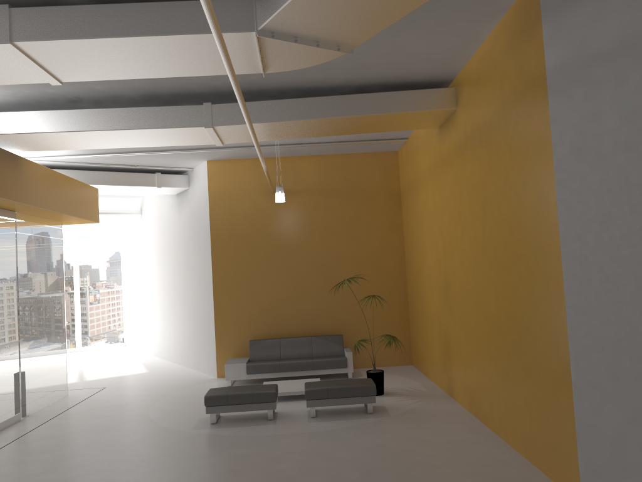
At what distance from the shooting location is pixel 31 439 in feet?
24.7

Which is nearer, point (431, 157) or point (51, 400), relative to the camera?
point (431, 157)

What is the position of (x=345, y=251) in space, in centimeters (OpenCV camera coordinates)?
(52, 22, 1163)

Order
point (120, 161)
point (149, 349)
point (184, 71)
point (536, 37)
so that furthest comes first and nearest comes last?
point (149, 349) → point (120, 161) → point (184, 71) → point (536, 37)

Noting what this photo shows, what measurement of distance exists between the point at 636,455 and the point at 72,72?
233 inches

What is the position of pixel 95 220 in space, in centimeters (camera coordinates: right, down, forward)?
(-447, -40, 1102)

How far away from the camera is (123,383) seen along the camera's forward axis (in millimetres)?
11433

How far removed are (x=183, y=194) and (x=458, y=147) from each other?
749 cm

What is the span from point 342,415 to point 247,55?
199 inches

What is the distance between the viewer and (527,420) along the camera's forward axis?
221 inches

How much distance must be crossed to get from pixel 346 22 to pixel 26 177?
5912 mm

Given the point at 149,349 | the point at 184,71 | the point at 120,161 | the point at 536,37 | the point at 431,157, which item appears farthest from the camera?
the point at 149,349

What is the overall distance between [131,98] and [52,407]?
556cm

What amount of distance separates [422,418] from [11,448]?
17.6ft

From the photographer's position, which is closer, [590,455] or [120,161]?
[590,455]

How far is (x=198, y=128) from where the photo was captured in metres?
7.32

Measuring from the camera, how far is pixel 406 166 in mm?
10991

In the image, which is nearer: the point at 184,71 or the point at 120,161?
the point at 184,71

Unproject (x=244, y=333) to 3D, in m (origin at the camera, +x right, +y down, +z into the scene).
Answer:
(-1.58, 1.91, 11.45)

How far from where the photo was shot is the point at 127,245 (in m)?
17.7

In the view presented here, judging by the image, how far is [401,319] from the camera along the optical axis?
11.6 meters

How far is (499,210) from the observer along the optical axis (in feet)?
19.9

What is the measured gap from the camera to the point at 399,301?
11606mm
